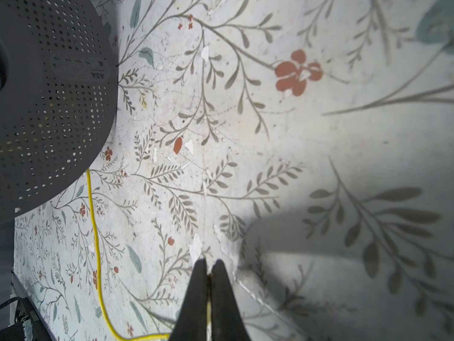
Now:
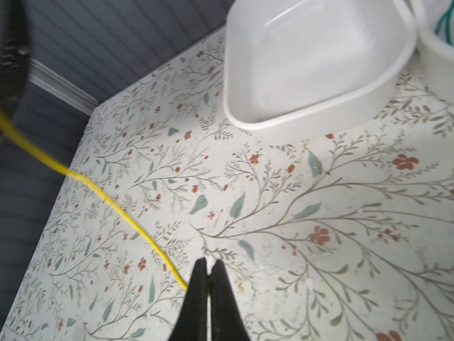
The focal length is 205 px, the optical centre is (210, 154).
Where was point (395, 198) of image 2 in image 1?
out of view
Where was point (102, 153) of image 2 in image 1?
hidden
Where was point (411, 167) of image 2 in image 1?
out of view
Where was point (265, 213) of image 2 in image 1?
out of view
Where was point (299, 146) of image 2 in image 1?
out of view
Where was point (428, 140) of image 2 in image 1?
out of view
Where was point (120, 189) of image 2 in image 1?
hidden
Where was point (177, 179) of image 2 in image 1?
hidden
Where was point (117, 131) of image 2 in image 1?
hidden
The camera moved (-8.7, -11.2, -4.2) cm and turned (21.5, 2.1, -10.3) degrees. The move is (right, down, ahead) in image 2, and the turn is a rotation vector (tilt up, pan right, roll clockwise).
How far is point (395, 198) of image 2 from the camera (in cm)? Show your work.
In image 1: out of view, so can't triangulate
Depth: about 16.5 cm
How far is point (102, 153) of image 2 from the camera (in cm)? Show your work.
In image 1: hidden, so can't triangulate
Depth: about 54.2 cm
